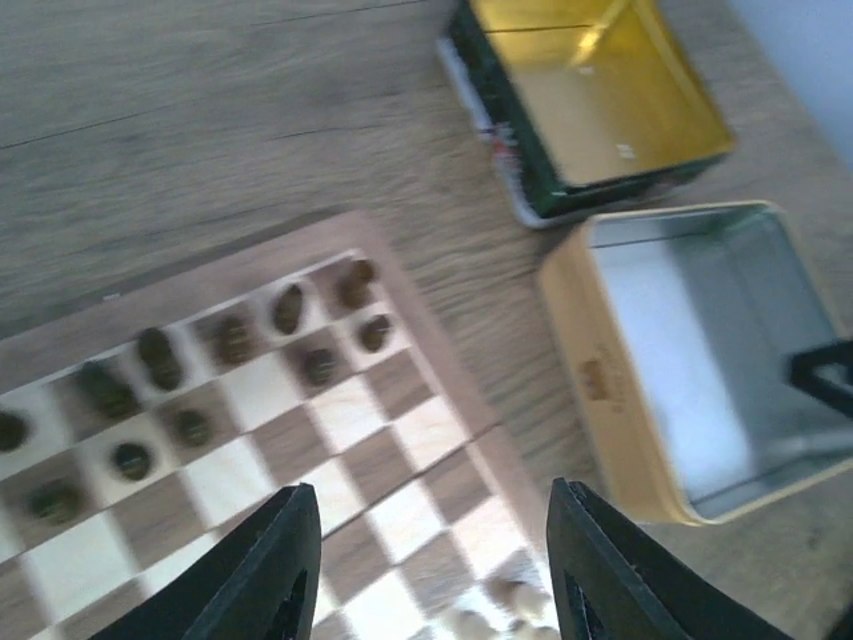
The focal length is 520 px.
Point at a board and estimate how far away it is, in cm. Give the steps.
Pixel: (433, 512)
Edge pixels: (29, 425), (499, 425)
Size in the image = 499 - 29 = 470 px
Real size ≈ 21.4 cm
Distance from the camera = focal length × real size / size in the image = 520 × 21.4 / 470 = 23.7 cm
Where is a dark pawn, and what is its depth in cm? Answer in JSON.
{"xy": [375, 332], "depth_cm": 25.6}
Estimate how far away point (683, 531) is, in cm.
32.7
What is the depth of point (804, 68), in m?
0.56
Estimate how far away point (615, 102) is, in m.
0.43
